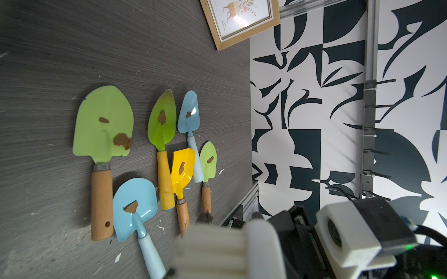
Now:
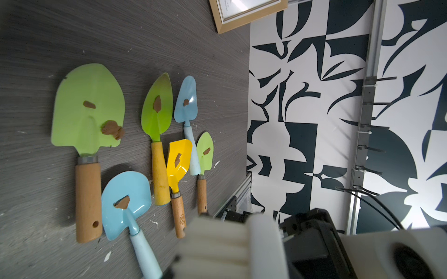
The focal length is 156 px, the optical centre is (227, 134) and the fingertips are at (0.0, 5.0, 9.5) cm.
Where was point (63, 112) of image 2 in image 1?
[83, 127]
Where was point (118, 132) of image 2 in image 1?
[127, 143]
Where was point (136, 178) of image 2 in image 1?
[143, 184]
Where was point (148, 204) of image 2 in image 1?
[154, 210]
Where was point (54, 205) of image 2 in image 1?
[74, 207]
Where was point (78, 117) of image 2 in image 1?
[94, 131]
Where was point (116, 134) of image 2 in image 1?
[126, 145]
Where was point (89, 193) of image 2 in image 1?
[102, 196]
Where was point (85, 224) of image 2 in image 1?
[98, 223]
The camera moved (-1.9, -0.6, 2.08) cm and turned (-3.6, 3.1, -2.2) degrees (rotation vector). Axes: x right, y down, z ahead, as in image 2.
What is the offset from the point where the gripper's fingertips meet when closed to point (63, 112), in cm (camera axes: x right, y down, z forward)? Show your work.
Match in image 1: (83, 127)
Lens distortion: small
With the camera's turn undone = (83, 127) rotated by (3.6, -3.1, 2.2) degrees = (66, 110)
Shift in x = 66 - 63 = 3 px, too small to triangulate
Depth ≈ 16.3 cm
Right of the camera ≈ -17.2 cm
Down from the camera ≈ -2.1 cm
Offset = (right, down, depth) - fingertips = (-17.2, -2.1, 16.3) - (0.0, 5.0, 9.5) = (-17.2, -7.1, 6.8) cm
Between the fingers? no
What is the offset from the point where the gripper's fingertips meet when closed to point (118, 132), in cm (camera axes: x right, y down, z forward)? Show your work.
Match in image 1: (127, 143)
Lens distortion: small
With the camera's turn undone = (127, 143) rotated by (3.6, -3.1, 2.2) degrees = (115, 129)
Shift in x = 115 - 118 = -3 px, too small to triangulate
Depth ≈ 21.3 cm
Right of the camera = (x - centre x) · depth / focal length = (118 - 227) · 21.3 / 156 = -14.9 cm
Down from the camera = (y - centre y) · depth / focal length = (132 - 134) · 21.3 / 156 = -0.3 cm
Offset = (right, down, depth) - fingertips = (-14.9, -0.3, 21.3) - (0.0, 5.0, 9.5) = (-14.9, -5.3, 11.8) cm
Between the fingers? no
